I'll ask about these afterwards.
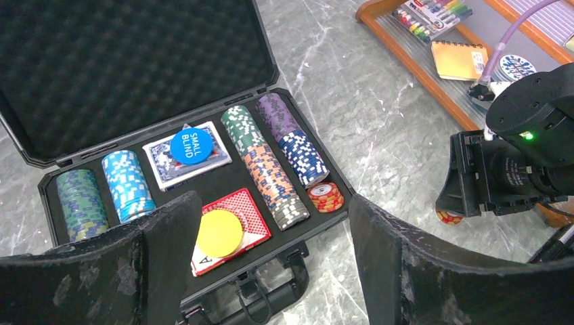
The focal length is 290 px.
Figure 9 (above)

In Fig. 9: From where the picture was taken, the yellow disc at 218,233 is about 306 mm away.
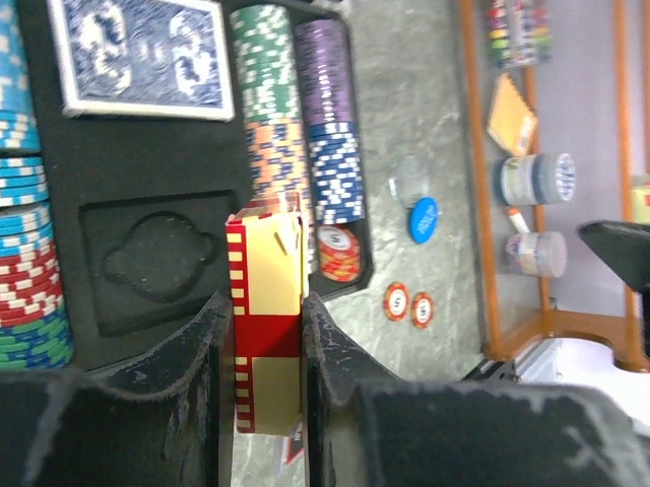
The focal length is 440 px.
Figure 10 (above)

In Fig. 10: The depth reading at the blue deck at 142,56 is 213 mm.
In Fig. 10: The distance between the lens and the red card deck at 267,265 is 118 mm.
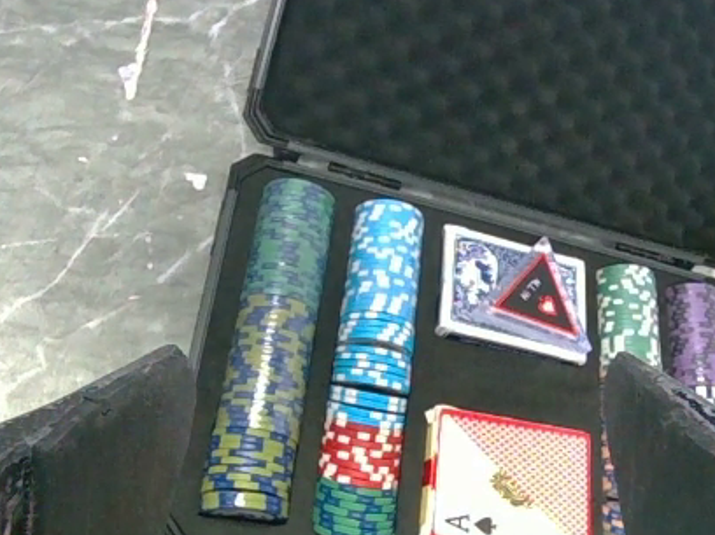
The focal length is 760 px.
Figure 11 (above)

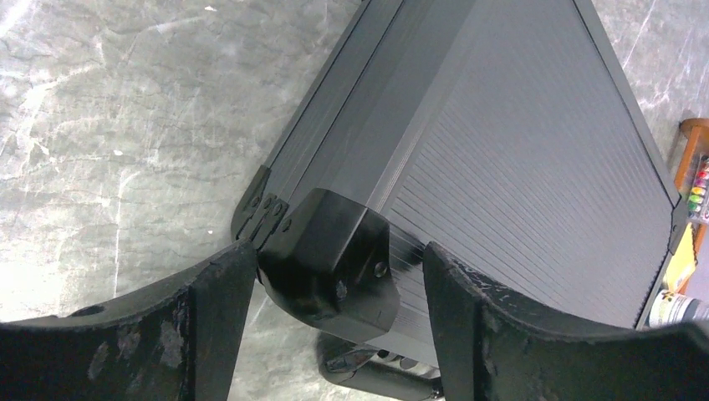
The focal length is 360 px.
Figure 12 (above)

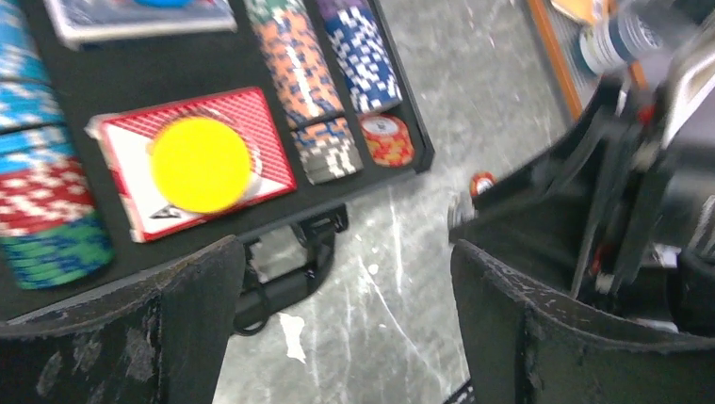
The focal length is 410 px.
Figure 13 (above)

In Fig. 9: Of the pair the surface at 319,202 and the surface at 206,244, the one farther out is the surface at 319,202.
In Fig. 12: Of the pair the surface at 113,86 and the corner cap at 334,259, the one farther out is the surface at 113,86.
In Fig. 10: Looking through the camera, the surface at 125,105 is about 206 mm away.
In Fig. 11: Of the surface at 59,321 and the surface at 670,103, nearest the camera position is the surface at 59,321.
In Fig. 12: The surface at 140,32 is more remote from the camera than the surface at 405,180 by 26 mm.
